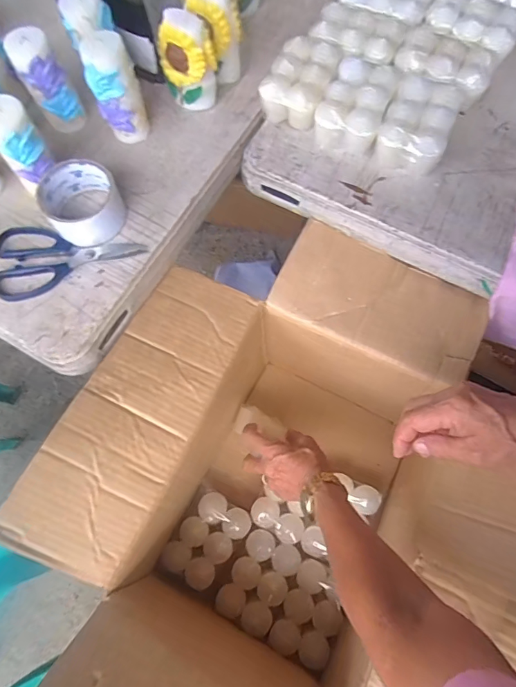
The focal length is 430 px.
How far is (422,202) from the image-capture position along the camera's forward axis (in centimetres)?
50.7

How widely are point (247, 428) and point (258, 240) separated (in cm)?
89.0

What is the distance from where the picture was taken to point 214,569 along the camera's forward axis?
574 mm

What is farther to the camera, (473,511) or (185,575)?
(185,575)

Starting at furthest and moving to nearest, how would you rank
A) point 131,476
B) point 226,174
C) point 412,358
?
point 226,174 → point 412,358 → point 131,476

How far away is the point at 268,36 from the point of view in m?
0.629

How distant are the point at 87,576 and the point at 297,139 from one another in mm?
546

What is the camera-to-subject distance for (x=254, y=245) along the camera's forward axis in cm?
134.9

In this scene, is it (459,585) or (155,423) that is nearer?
(459,585)

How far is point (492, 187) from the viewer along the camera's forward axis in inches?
20.04

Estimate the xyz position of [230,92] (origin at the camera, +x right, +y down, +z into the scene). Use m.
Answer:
(-0.037, -0.343, 0.594)

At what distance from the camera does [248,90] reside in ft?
1.963

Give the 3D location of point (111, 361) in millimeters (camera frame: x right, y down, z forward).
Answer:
(-165, 21, 488)

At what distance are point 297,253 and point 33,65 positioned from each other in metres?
0.366

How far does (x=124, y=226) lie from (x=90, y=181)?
2.64 inches

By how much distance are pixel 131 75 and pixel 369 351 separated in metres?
0.424

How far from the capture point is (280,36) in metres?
0.623

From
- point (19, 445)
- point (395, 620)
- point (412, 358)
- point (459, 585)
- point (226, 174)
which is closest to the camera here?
point (395, 620)

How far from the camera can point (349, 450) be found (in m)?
0.657

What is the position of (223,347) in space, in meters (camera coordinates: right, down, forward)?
(-0.041, 0.005, 0.517)

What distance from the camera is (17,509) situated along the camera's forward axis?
1.336 ft

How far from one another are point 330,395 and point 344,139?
374 mm

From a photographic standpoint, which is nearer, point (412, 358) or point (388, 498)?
point (412, 358)
